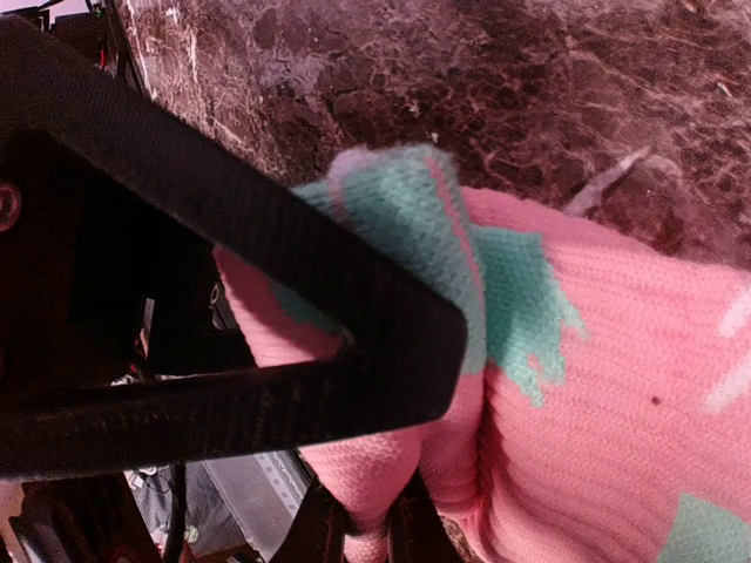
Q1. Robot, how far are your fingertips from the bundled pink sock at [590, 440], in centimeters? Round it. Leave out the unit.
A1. 6

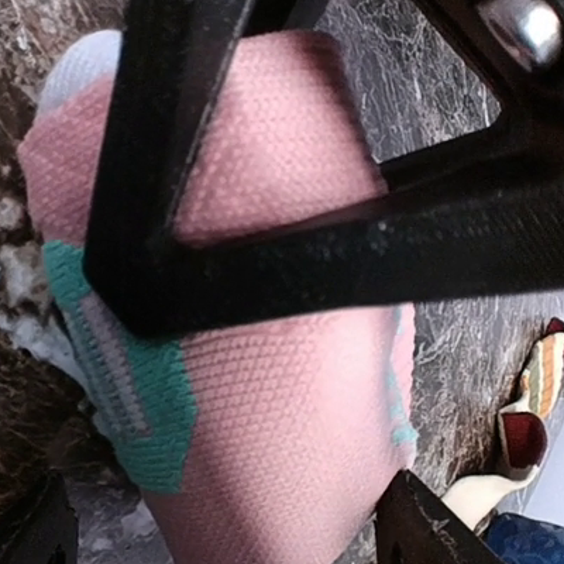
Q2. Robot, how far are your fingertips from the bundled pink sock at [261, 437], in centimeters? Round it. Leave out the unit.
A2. 4

